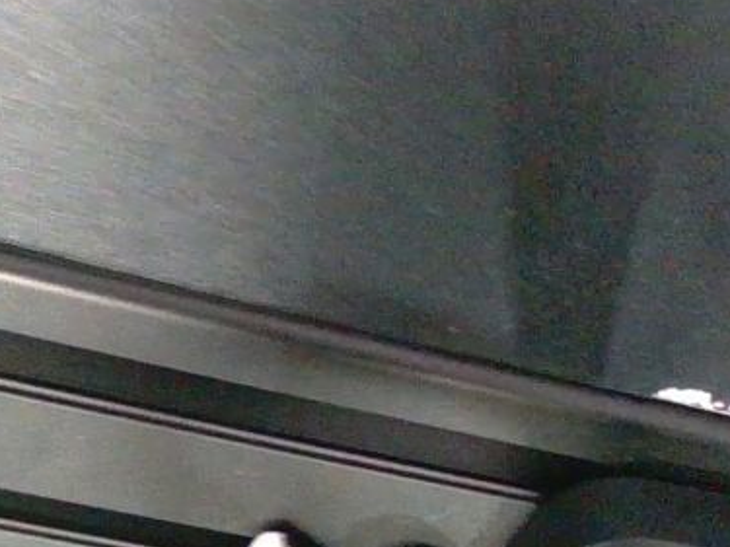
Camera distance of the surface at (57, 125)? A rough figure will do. I'd estimate 74 mm.
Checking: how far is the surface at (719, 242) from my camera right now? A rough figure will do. Roughly 82 mm from the viewpoint.
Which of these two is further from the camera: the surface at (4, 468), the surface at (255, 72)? That's the surface at (4, 468).
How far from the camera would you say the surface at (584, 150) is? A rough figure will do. The camera is 75 mm from the surface at (584, 150).
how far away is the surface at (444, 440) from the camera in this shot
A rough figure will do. Somewhere near 104 mm.
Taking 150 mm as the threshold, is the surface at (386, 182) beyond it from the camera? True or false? false
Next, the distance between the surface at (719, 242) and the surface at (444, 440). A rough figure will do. It's about 41 mm.
